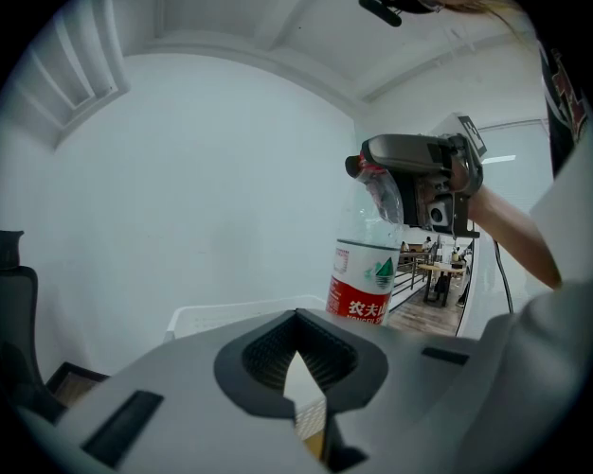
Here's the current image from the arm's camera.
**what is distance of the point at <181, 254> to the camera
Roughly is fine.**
62 cm

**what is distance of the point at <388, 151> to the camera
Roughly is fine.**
10 cm

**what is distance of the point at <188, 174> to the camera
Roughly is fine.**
63 cm

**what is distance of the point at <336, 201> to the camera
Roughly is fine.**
116 cm

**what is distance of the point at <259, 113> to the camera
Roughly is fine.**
80 cm

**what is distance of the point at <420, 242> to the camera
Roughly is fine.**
467 cm

